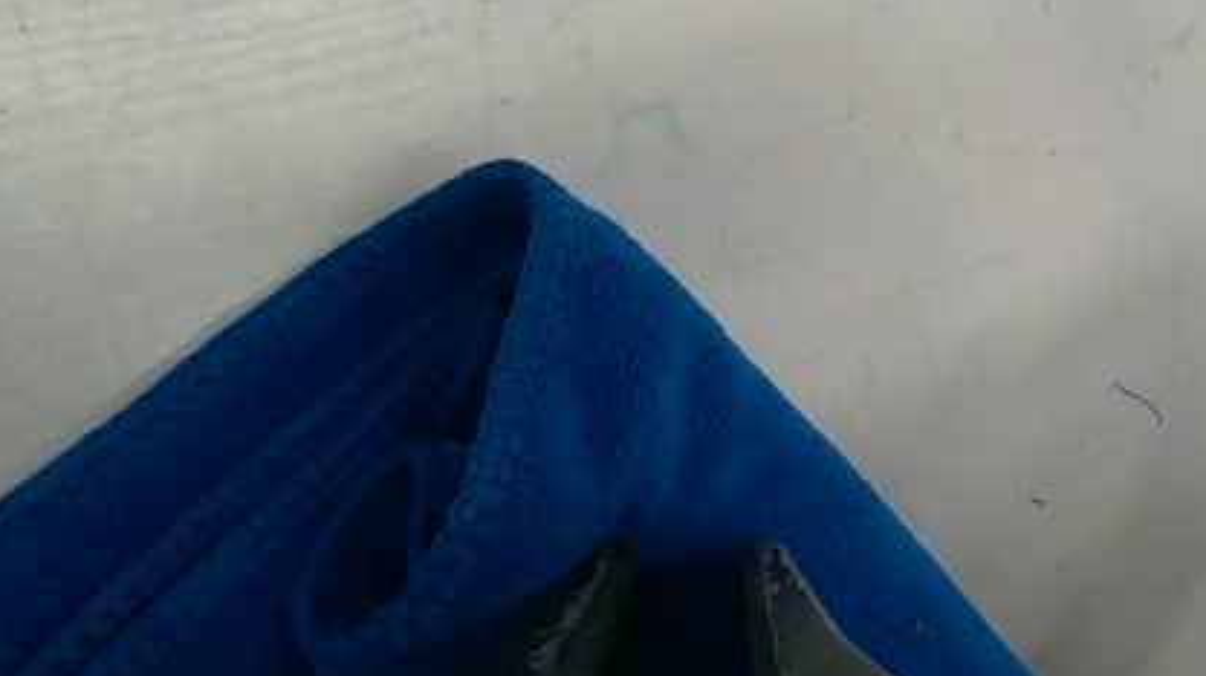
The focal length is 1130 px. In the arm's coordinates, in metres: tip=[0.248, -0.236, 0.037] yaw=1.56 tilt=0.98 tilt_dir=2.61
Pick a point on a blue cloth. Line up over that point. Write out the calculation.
Blue cloth: pixel (522, 342)
Where the gripper would land: (688, 559)
Offset right in the image ~ -0.023 m
Offset up in the image ~ 0.028 m
Image right, in the arm's axes = (cos(yaw), sin(yaw)) = (cos(1.56), sin(1.56)) = (0.011, 1.000)
Image up, in the arm's axes = (-sin(yaw), cos(yaw)) = (-1.000, 0.011)
Move = offset right * image right + offset up * image up = -0.023 * (0.011, 1.000) + 0.028 * (-1.000, 0.011) = (-0.028, -0.023) m
Target = tip + move = (0.248, -0.236) + (-0.028, -0.023) = (0.220, -0.259) m
Distance to move = sqrt((-0.028)**2 + (-0.023)**2) = 0.036 m
Lined up before moving (within 0.02 m)? 0.036 >= 0.02, so no
